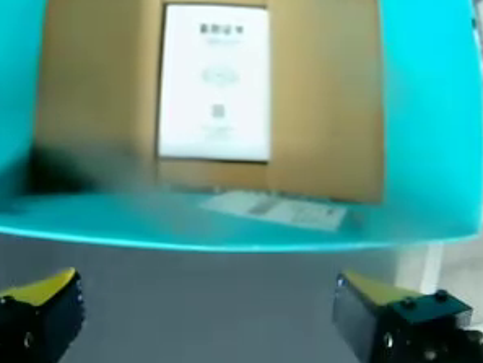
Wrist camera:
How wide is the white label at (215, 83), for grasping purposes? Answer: 11 cm
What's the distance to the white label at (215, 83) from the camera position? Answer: 35 cm
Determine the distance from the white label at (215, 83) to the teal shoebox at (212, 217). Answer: 15 cm
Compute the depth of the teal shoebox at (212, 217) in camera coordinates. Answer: 25 cm
